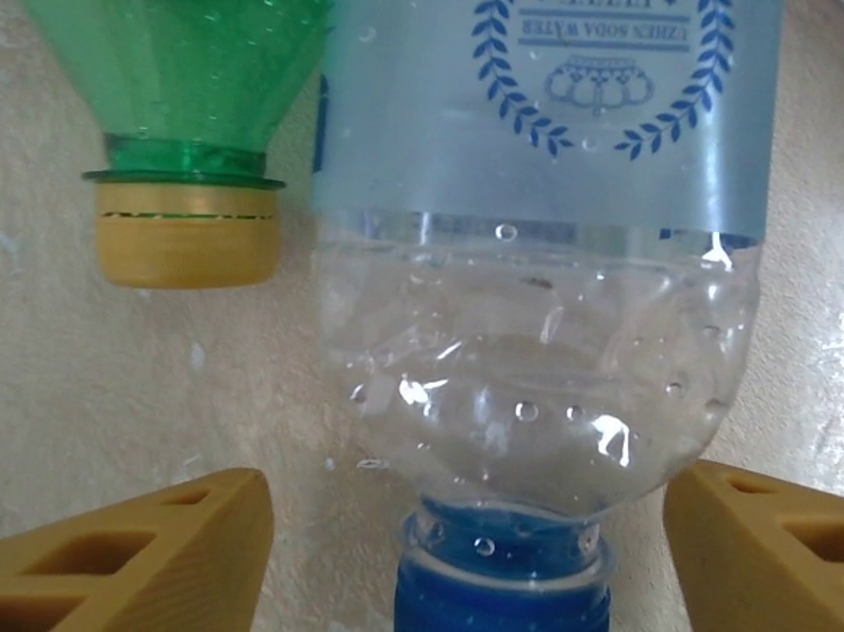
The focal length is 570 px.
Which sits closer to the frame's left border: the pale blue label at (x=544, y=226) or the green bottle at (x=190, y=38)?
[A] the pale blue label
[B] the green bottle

B

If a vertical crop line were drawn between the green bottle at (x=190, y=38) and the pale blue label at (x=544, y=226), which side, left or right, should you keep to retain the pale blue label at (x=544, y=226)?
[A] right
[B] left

A

